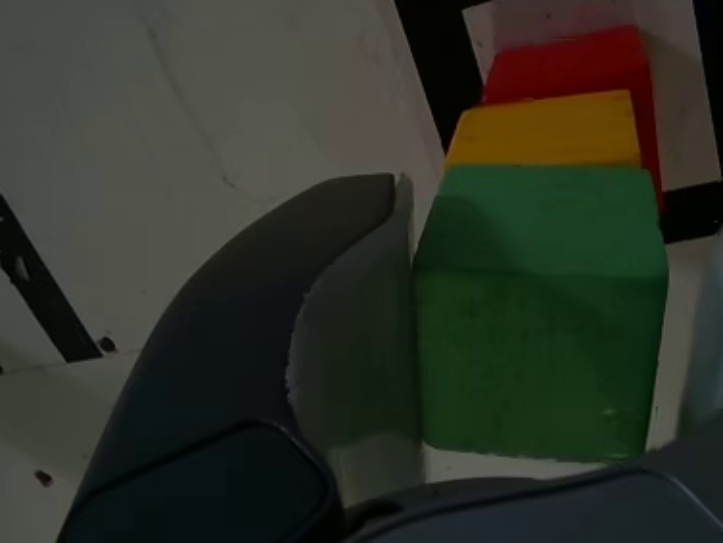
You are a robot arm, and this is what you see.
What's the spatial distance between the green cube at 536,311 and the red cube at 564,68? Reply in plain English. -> 102 mm or so.
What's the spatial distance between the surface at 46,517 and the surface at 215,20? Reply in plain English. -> 286 mm or so.
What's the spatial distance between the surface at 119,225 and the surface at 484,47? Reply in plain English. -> 151 mm or so.
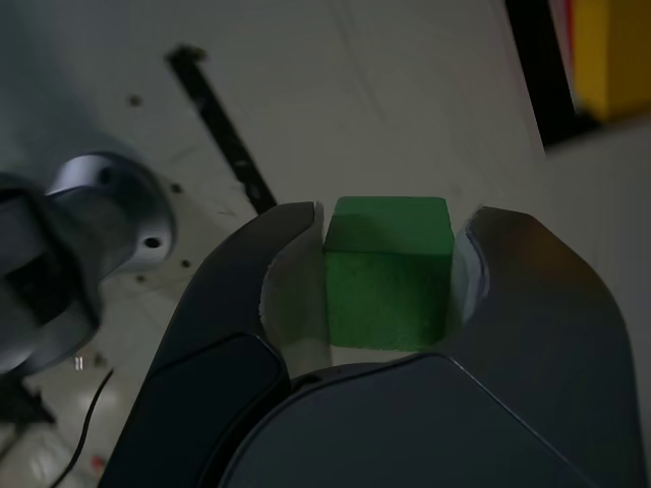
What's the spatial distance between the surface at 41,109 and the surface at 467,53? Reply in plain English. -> 311 mm or so.
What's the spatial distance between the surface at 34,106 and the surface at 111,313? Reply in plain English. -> 204 mm or so.
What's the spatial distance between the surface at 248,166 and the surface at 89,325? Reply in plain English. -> 153 mm or so.
